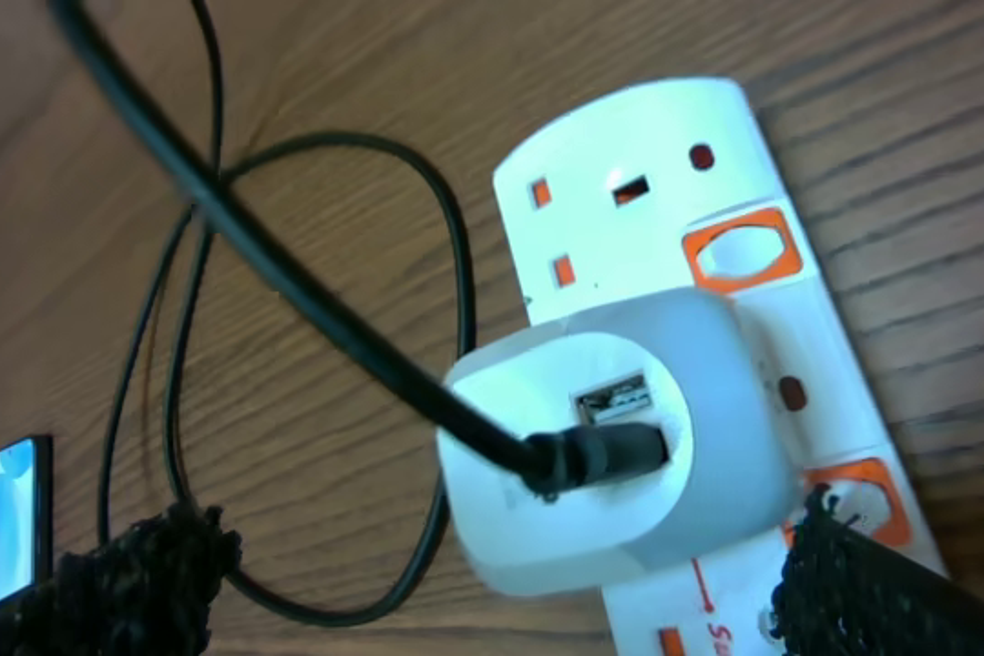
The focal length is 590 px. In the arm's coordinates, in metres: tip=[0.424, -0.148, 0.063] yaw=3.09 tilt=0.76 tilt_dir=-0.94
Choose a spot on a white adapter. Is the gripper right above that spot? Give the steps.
White adapter: pixel (651, 361)
Where the gripper would land: (544, 528)
Gap right in the image ≈ 0.022 m
Gap up in the image ≈ 0.029 m
Image right, in the arm's axes = (cos(yaw), sin(yaw)) = (cos(3.09), sin(3.09)) = (-0.999, 0.052)
Image up, in the arm's axes = (-sin(yaw), cos(yaw)) = (-0.052, -0.999)
Move = gap right · image right + gap up · image up = 0.022 · (-0.999, 0.052) + 0.029 · (-0.052, -0.999) = (-0.023, -0.028) m
New position = tip + move = (0.424, -0.148) + (-0.023, -0.028) = (0.401, -0.176) m
Distance to move = √((-0.023)² + (-0.028)²) = 0.036 m
Lined up (within 0.02 m)? 0.036 ≥ 0.02, so no
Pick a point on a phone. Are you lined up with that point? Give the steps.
Phone: pixel (15, 474)
Where the gripper would land: (544, 528)
Gap right in the image ≈ -0.400 m
Gap up in the image ≈ -0.022 m, ignoring height (the point only appears above the landing spot because of the viewpoint)
Image right, in the arm's axes = (cos(yaw), sin(yaw)) = (cos(3.09), sin(3.09)) = (-0.999, 0.052)
Image up, in the arm's axes = (-sin(yaw), cos(yaw)) = (-0.052, -0.999)
Move = gap right · image right + gap up · image up = -0.400 · (-0.999, 0.052) + (-0.022) · (-0.052, -0.999) = (0.401, 0.001) m
New position = tip + move = (0.424, -0.148) + (0.401, 0.001) = (0.825, -0.147) m
Distance to move = √(0.401² + 0.001²) = 0.401 m
Lined up (within 0.02 m)? 0.401 ≥ 0.02, so no
